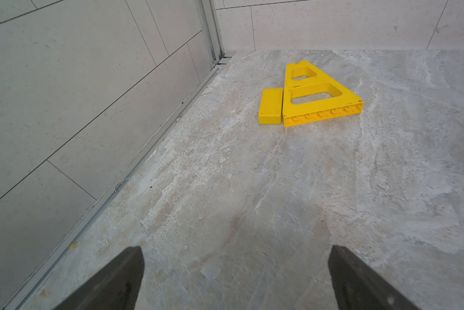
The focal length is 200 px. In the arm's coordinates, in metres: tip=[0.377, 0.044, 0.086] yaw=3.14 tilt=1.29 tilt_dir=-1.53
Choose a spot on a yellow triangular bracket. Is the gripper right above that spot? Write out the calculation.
Yellow triangular bracket: pixel (344, 103)
Spot straight below the gripper: (256, 293)
Offset right in the picture ~ 0.123 m
Offset up in the picture ~ 0.168 m
Picture right, in the arm's axes = (cos(yaw), sin(yaw)) = (cos(3.14), sin(3.14)) = (-1.000, 0.002)
Picture up, in the arm's axes = (-sin(yaw), cos(yaw)) = (-0.002, -1.000)
Move = offset right * picture right + offset up * picture up = 0.123 * (-1.000, 0.002) + 0.168 * (-0.002, -1.000) = (-0.123, -0.168) m
New position = tip + move = (0.377, 0.044) + (-0.123, -0.168) = (0.254, -0.124) m
Distance to move = sqrt((-0.123)**2 + (-0.168)**2) = 0.208 m
Lined up (within 0.02 m)? 0.208 >= 0.02, so no
